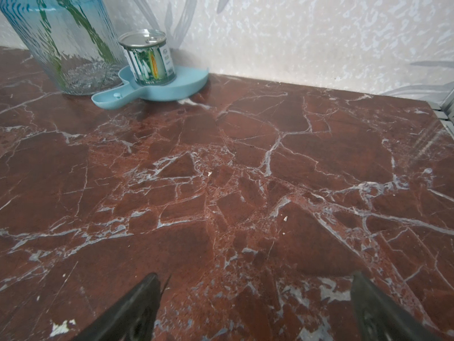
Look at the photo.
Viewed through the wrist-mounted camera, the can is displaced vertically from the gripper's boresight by 121 mm up.
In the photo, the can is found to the left of the gripper.
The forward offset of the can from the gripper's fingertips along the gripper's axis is 292 mm.
